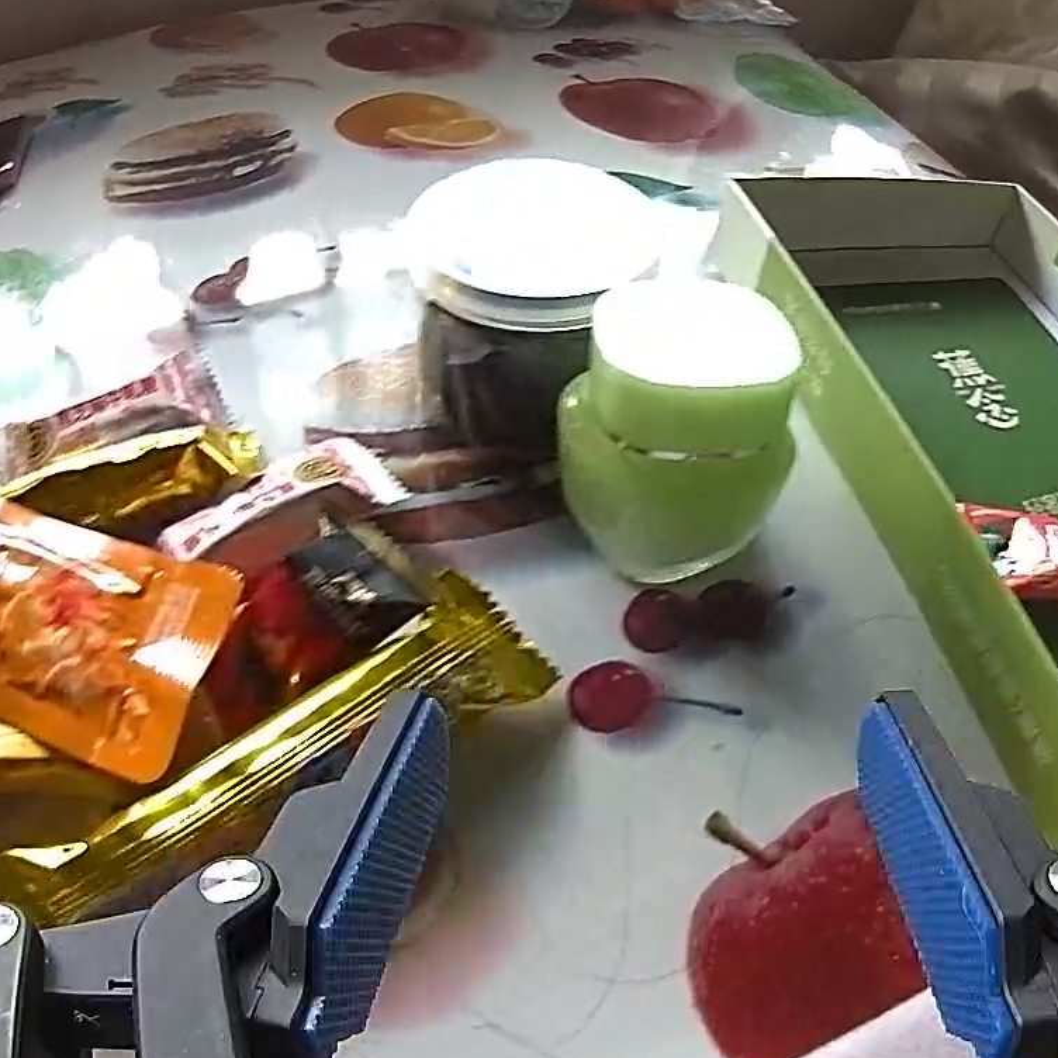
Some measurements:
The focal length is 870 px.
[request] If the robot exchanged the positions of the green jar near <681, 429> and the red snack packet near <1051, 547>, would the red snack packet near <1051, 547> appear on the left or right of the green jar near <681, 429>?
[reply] Left
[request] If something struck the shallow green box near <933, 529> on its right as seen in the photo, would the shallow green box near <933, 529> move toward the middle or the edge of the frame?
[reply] The middle
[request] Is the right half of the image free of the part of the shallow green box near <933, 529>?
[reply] No
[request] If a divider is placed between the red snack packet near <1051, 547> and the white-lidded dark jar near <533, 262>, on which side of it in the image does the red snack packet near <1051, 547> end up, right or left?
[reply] Right
